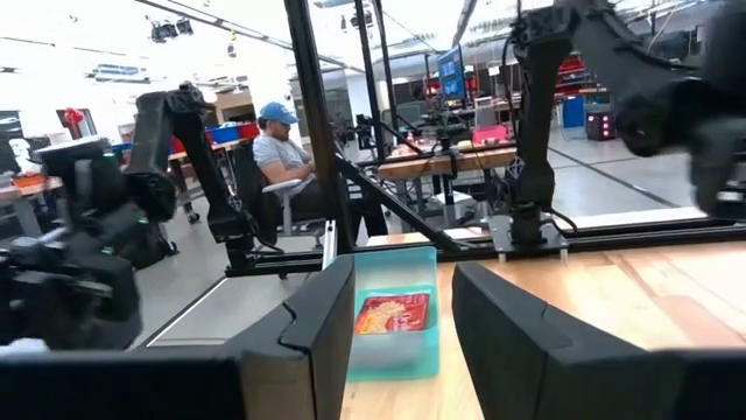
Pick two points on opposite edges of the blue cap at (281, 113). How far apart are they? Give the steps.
Real size ≈ 22.1 cm
Edges: (262, 108), (293, 116)
Apparent size = sqrt((293 - 262)^2 + (116 - 108)^2) = 32 px
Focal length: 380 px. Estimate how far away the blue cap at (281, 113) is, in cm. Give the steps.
Depth = focal length * real size / apparent size = 380 * 22.1 / 32 = 262.4 cm
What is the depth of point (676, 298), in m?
0.505
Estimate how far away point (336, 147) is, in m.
0.738
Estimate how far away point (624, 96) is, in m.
0.383
